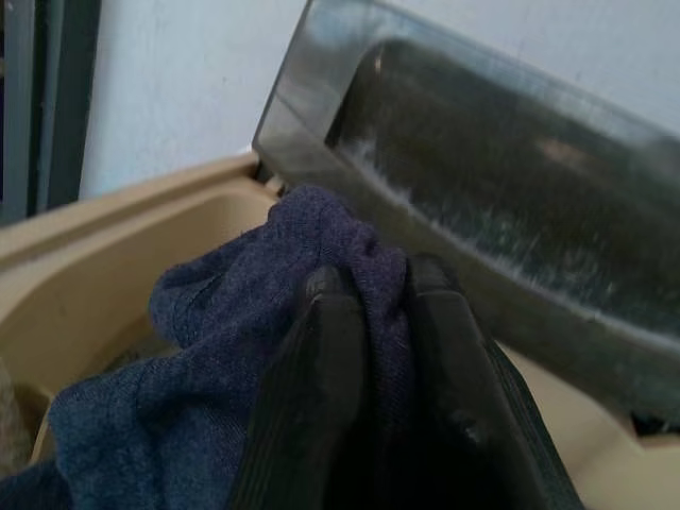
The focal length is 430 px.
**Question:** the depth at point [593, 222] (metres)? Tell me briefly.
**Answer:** Measured from the camera, point [593, 222] is 0.315 m away.

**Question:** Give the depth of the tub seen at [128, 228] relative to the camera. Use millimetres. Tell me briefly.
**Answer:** The estimated depth of the tub seen at [128, 228] from the camera is 262 mm.

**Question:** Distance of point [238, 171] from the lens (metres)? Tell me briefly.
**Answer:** Point [238, 171] lies at roughly 0.362 m from the camera.

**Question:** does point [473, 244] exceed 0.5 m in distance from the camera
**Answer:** Nope.

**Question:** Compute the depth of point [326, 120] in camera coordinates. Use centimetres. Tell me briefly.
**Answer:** Point [326, 120] appears at a camera distance of 34.3 cm.

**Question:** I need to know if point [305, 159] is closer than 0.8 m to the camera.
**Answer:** Yep.

